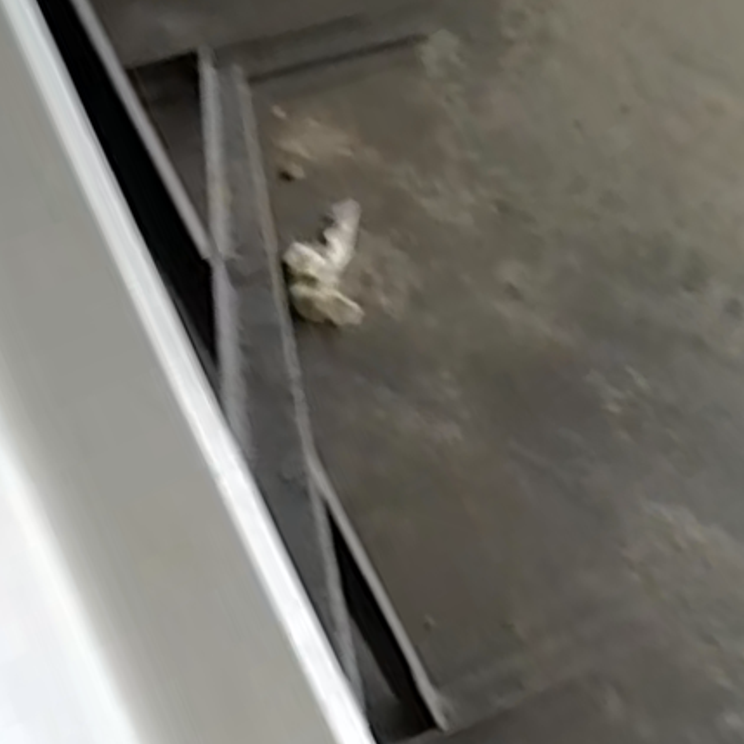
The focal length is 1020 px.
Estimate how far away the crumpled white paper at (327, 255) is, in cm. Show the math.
Opposite edges: (338, 201), (342, 327)
Actual size ≈ 16.7 cm
Apparent size = sqrt((342 - 338)^2 + (327 - 201)^2) = 126 px
Depth = focal length * actual size / apparent size = 1020 * 16.7 / 126 = 135.2 cm
